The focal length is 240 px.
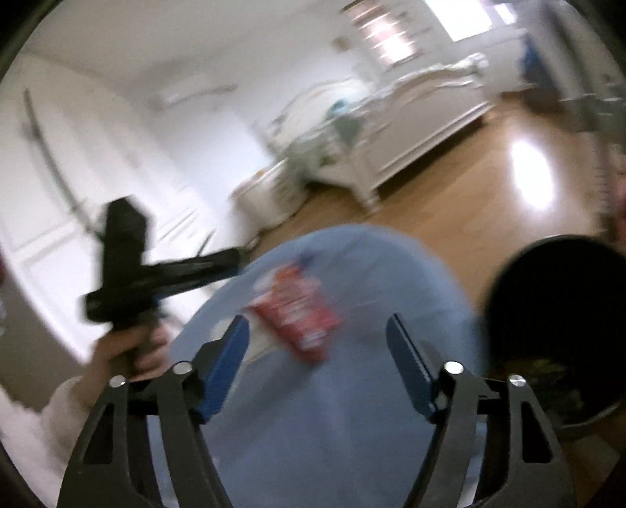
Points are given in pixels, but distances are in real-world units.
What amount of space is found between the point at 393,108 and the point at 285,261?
152.5cm

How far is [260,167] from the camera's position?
2987 millimetres

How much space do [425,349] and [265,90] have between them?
3.704m

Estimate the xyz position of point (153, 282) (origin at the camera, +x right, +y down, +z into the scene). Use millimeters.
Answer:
(-130, 17, 163)

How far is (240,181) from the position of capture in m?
2.773

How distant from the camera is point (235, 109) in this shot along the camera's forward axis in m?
2.743

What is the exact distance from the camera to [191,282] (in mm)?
177

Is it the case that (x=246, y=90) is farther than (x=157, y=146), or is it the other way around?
(x=246, y=90)

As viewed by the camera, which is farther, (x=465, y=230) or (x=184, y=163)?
(x=184, y=163)

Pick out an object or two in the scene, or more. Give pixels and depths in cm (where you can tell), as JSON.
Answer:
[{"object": "black bin", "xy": [555, 313]}, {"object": "red snack wrapper", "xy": [297, 313], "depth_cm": 21.6}]

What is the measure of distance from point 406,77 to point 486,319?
5.864 ft

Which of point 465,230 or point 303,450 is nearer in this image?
point 303,450

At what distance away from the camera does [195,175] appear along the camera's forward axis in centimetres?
234.0

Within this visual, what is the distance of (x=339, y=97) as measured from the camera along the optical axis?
2922 mm

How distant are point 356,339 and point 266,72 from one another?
3756mm

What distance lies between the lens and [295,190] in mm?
2794

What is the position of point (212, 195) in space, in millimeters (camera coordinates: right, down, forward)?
(-1151, -747, 2475)

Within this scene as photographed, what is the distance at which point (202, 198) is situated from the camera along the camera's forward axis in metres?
2.254
